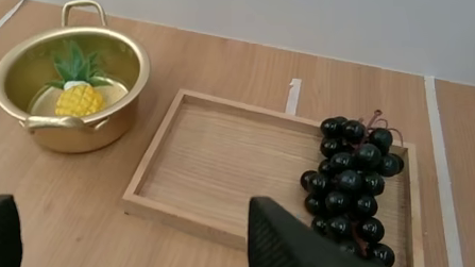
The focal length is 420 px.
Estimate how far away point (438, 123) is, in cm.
47.7
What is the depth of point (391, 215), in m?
0.38
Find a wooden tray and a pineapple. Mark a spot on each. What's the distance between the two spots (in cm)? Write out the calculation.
Wooden tray: pixel (232, 163), depth ≈ 42.9 cm
Pineapple: pixel (80, 99), depth ≈ 43.2 cm
Difference in the image plane ≈ 17.1 cm
Depth difference = 43.2 - 42.9 = 0.3 cm
Total distance = √(difference in the image plane² + depth difference²) = √(17.1² + 0.3²) = 17.1 cm
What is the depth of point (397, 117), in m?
0.48
